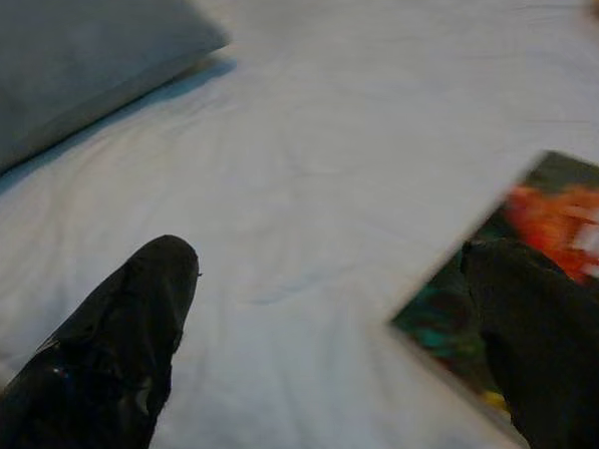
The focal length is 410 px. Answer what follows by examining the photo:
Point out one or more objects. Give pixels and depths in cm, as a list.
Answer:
- book (557, 226): 26.4 cm

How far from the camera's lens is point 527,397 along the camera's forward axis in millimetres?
74

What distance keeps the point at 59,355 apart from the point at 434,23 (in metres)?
0.561

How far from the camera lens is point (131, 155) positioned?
378 millimetres

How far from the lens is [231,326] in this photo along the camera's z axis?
0.259 metres

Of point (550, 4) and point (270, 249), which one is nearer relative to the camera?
point (270, 249)

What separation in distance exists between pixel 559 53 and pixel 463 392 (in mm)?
388

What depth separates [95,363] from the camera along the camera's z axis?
0.204ft

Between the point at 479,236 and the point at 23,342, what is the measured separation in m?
0.329

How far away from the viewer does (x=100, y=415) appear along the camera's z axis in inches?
2.41

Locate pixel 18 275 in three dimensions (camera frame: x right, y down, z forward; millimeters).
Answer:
(-218, 39, 310)

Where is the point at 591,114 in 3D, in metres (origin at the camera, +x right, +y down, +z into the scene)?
(0.255, -0.096, 0.346)

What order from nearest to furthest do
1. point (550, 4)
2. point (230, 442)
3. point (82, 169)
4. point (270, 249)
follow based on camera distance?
point (230, 442), point (270, 249), point (82, 169), point (550, 4)

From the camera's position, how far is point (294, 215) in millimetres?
310

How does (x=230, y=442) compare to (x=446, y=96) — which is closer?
(x=230, y=442)

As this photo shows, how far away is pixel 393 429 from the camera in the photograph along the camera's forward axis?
21.6cm

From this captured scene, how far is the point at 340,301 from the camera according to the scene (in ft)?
0.848

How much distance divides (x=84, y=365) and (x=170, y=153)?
33.7 cm
